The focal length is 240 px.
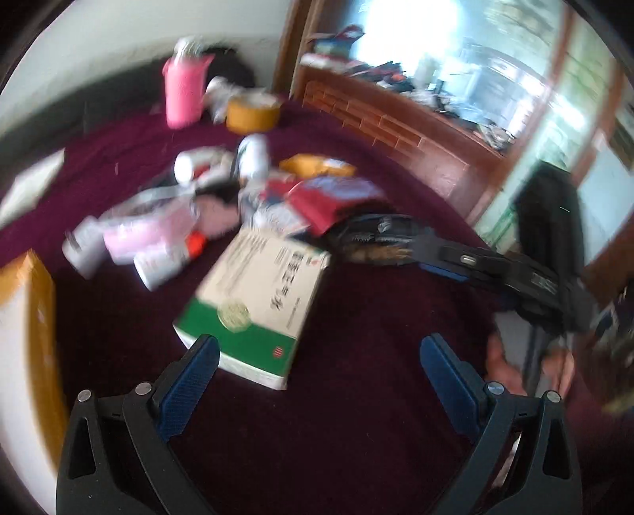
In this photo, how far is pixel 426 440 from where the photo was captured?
0.502 ft

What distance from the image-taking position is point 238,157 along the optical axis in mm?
260

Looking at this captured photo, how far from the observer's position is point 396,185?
15.29 inches

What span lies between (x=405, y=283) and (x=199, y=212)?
0.225m

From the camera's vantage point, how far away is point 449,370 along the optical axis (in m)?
0.078

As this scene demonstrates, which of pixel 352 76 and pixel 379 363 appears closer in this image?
pixel 379 363

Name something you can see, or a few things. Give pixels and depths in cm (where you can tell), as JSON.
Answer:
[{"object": "pink wrapped pack", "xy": [135, 237], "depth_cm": 15.7}, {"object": "dark snack bag", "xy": [377, 237]}, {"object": "purple cloth", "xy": [357, 416], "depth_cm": 16.0}]

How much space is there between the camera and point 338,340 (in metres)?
0.197

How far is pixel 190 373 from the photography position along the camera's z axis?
0.257 ft

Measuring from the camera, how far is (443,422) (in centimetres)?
16.5

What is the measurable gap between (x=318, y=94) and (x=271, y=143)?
1120mm

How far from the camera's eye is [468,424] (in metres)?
0.058

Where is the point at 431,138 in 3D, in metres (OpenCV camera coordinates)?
(0.457, -0.519, 0.803)

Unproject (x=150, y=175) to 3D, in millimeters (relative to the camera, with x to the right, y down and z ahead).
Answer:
(-239, -132, 270)

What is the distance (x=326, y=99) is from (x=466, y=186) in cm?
90.2

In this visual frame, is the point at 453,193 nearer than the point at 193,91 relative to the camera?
No

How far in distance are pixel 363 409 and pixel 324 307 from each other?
95 millimetres

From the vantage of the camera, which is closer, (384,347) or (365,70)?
(384,347)
